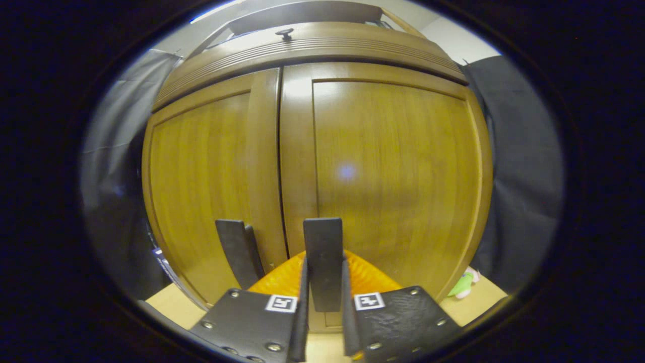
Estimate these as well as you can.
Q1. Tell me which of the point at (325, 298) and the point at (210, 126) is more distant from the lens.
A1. point at (210, 126)

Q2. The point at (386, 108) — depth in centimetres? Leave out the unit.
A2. 14.8

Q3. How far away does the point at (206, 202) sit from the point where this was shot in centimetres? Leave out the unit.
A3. 17.0

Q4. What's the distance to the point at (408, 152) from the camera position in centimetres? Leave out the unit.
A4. 15.4

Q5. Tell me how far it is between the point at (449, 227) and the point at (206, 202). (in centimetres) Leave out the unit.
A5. 32.7

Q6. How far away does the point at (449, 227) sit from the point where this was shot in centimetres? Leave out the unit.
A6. 16.4

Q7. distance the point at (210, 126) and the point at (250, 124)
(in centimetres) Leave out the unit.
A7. 6.6

